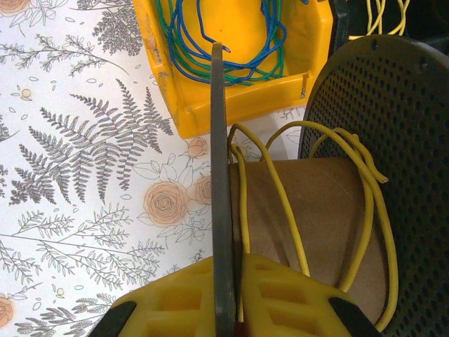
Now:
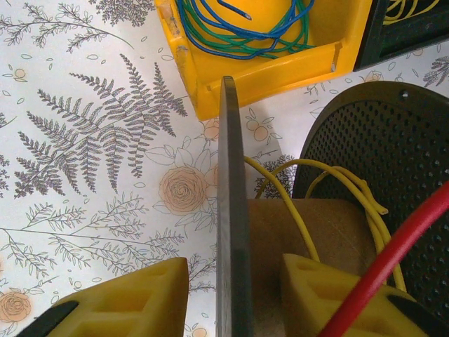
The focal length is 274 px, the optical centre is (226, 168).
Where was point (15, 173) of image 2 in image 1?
[12, 181]
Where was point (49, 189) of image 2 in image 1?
[42, 198]
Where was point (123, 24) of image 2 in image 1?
[120, 54]
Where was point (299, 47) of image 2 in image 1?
[275, 77]
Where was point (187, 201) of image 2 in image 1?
[169, 213]
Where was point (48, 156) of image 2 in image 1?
[43, 167]
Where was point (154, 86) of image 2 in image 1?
[145, 107]
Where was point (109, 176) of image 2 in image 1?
[98, 188]
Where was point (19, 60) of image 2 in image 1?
[26, 82]
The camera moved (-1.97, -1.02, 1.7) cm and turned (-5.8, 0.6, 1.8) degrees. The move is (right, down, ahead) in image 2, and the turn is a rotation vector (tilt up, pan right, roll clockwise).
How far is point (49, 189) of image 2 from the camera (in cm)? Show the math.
Match in image 1: (42, 198)
Lens distortion: small
Corrected for the turn = (42, 198) rotated by (5.8, -0.6, -1.8) degrees = (40, 176)
Shift in y = 176 - 189 = -13 px
Pixels from centre = 176 - 168 = 8 px
Depth = (focal length · move down - pixels from centre · move ahead) / shift = (274 · (-1.02) - 8 · 1.7) / (-13) = (-279.48 - 13.6) / (-13) = -293.08 / (-13) = 22.5 cm
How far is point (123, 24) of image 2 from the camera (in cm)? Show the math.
Match in image 1: (120, 54)
Lens distortion: small
Corrected for the turn = (120, 54) rotated by (5.8, -0.6, -1.8) degrees = (107, 23)
Shift in x = 107 - 123 = -16 px
Pixels from centre = 107 - 226 = -119 px
Depth = (focal length · move right - pixels from centre · move ahead) / shift = (274 · (-1.97) - (-119) · 1.7) / (-16) = (-539.78 - (-202.3)) / (-16) = -337.48 / (-16) = 21.1 cm
